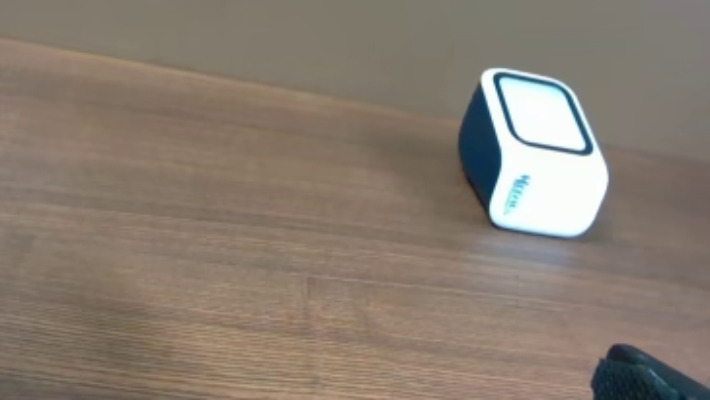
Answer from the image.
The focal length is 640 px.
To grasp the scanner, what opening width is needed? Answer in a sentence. The span of the scanner from edge to edge is 11.8cm.
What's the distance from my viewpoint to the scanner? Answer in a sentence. In this image, the depth of the scanner is roughly 47.1cm.
